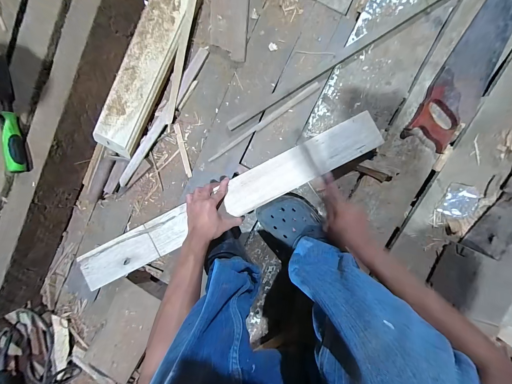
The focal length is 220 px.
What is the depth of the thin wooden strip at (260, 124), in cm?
55.2
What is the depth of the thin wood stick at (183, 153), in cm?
58.1
